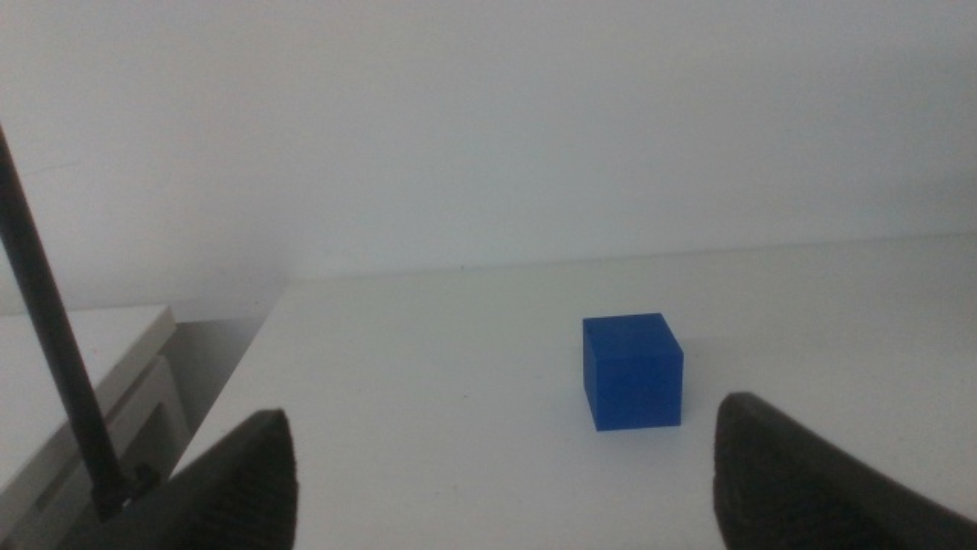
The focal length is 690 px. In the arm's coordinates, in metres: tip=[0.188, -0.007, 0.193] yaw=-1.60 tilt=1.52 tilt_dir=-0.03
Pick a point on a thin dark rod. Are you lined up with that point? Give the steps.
Thin dark rod: pixel (55, 330)
Going straight down, the gripper lands: below the image
Gap right in the image ≈ -0.275 m
Gap up in the image ≈ 0.282 m
Image right, in the arm's axes = (cos(yaw), sin(yaw)) = (cos(-1.60), sin(-1.60)) = (-0.029, -1.000)
Image up, in the arm's axes = (-sin(yaw), cos(yaw)) = (1.000, -0.029)
Move = gap right * image right + gap up * image up = -0.275 * (-0.029, -1.000) + 0.282 * (1.000, -0.029) = (0.290, 0.267) m
Goal = tip + move = (0.188, -0.007) + (0.290, 0.267) = (0.478, 0.260) m
Length of the move = sqrt(0.290^2 + 0.267^2) = 0.394 m
Lined up (within 0.02 m)? 0.394 >= 0.02, so no
